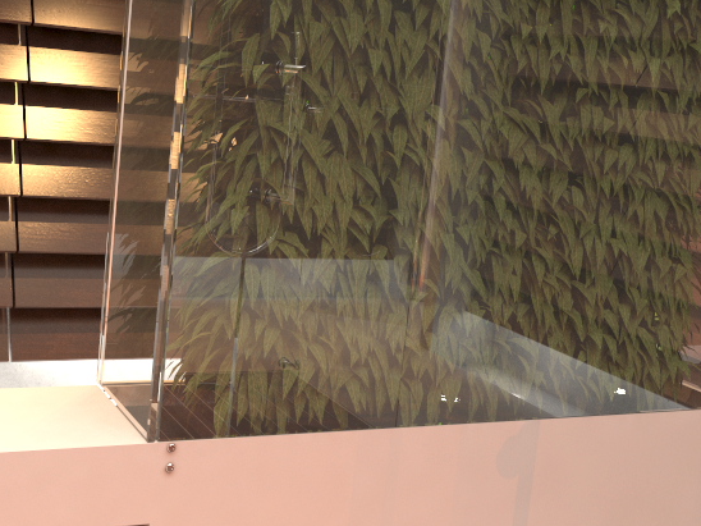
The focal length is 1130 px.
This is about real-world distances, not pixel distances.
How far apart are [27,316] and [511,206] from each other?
221 centimetres

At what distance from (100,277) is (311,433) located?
2011 mm

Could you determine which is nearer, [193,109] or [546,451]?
[193,109]

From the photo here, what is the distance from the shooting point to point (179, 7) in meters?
1.89

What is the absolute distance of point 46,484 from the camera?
1941 millimetres

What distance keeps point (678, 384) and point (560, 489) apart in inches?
14.4

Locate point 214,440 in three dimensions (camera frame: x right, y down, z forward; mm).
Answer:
(-247, 321, 2068)

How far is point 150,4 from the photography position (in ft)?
6.68

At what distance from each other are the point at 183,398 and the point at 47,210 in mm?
2037

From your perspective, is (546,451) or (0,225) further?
(0,225)

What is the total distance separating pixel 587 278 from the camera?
238 centimetres

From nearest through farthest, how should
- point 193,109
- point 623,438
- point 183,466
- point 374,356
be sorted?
point 193,109
point 183,466
point 374,356
point 623,438

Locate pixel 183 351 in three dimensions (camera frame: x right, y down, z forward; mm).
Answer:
(-294, 155, 2002)

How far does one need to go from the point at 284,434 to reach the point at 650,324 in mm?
874

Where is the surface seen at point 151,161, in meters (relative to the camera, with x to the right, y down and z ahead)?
(-0.35, -0.18, 2.01)

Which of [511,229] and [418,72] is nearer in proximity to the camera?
[418,72]

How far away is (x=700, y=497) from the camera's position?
2.67 meters

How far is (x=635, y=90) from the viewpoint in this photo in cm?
234

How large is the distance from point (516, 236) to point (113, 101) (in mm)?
2054

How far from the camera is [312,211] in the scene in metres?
2.06

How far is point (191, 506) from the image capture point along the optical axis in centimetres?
207

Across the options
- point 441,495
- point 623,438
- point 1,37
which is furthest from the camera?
point 1,37

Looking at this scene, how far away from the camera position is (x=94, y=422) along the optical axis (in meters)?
2.08
